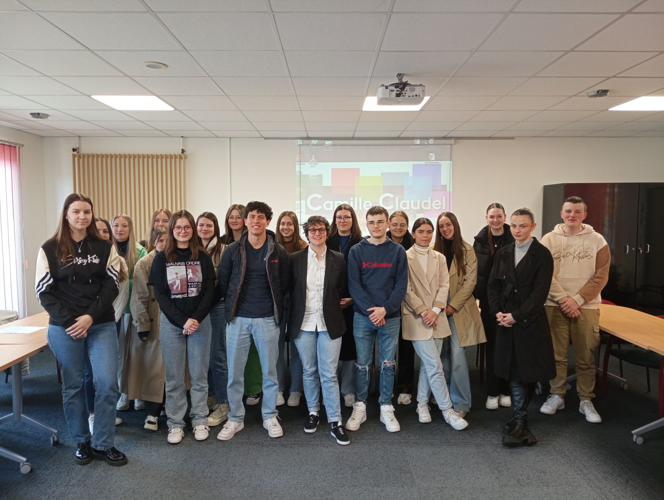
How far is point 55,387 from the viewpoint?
376cm

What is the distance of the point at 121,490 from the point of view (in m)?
2.30

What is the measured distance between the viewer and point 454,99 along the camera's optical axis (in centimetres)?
425

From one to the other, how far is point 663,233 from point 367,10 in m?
5.87

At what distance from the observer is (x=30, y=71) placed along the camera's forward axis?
344 centimetres

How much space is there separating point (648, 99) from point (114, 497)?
591 cm

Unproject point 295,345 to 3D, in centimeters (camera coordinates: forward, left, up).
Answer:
(314, 29, -75)

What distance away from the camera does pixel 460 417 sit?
299 cm

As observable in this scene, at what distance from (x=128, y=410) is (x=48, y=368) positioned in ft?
5.40

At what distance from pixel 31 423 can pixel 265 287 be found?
76.9 inches

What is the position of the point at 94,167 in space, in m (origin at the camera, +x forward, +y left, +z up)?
(6.31, 3.72, 1.30)

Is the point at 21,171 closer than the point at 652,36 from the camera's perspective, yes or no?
No

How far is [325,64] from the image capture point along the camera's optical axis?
3.29m

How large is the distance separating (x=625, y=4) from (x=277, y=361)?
3.30 meters

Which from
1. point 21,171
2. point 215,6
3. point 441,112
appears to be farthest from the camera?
point 21,171

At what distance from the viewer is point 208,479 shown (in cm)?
240

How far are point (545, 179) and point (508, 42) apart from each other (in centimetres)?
428

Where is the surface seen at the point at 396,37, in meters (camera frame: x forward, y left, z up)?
(2.81, -0.45, 1.48)

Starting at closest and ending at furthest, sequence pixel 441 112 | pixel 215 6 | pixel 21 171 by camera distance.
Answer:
pixel 215 6 < pixel 441 112 < pixel 21 171

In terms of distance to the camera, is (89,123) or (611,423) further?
(89,123)

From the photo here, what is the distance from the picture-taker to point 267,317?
2.80 meters

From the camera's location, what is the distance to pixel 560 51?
305cm
